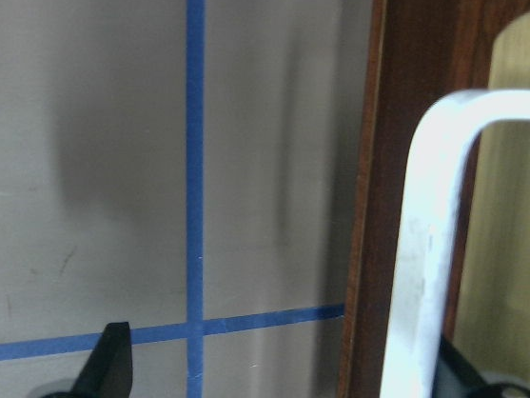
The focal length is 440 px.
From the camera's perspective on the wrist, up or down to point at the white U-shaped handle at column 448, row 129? Seen from the hand camera, aiming at the white U-shaped handle calls for a shift up.
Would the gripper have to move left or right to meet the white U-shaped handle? The lateral correction needed for the white U-shaped handle is to the right.
